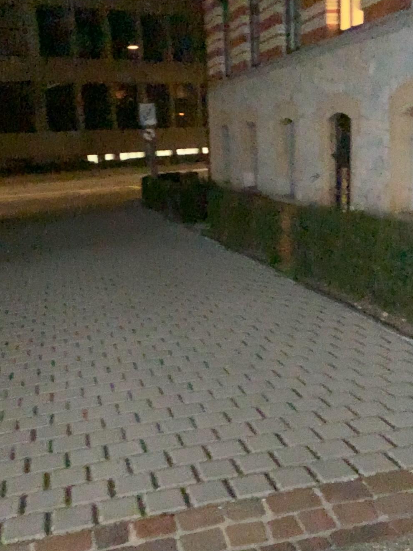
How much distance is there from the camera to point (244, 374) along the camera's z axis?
4.41m

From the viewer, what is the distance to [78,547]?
8.58ft

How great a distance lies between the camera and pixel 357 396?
387cm

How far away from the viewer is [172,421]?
3.73 m

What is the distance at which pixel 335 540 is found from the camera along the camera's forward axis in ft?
8.39

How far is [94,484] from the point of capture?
307cm

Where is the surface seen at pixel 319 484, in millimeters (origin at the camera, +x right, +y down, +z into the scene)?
(507, 935, 2943)

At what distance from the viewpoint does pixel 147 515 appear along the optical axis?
9.15ft

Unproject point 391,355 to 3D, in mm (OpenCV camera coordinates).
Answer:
(1279, 555, 4562)

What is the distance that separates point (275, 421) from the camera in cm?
362

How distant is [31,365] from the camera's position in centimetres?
495
